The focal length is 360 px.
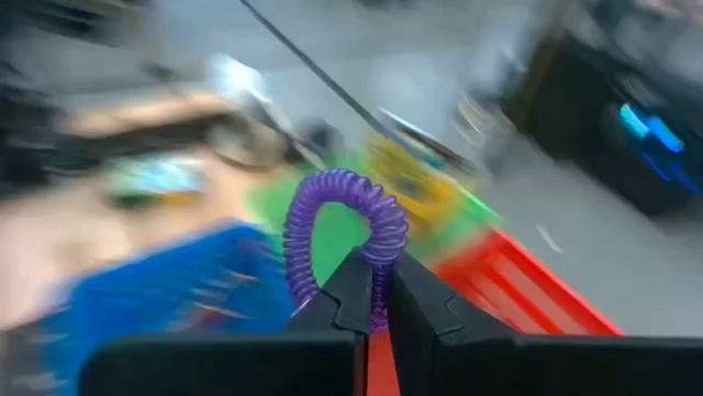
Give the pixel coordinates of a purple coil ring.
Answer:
(343, 224)

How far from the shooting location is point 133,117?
62.1 centimetres

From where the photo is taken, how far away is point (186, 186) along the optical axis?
1.608ft

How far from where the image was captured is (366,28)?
3.453m

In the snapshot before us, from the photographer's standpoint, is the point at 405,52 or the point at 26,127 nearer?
the point at 26,127

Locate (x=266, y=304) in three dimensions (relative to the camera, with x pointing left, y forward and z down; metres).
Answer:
(0.056, 0.241, 0.070)

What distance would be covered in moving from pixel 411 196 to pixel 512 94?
2.316 metres

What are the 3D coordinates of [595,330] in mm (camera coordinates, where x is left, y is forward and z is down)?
(-151, 215, 79)

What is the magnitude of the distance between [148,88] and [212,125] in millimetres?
2039

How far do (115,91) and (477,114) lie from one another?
92.81 inches

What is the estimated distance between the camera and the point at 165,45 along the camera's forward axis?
8.982ft

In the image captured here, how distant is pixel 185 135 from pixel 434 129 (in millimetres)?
1913

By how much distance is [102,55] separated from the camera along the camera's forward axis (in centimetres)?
251.3

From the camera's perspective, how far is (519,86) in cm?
218.5

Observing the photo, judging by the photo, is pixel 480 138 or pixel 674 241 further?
pixel 480 138

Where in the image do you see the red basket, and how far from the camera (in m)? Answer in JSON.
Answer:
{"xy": [516, 288], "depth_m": 0.254}

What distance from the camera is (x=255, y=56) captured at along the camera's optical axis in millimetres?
2761

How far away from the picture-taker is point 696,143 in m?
1.654

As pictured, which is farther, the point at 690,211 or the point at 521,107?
the point at 521,107
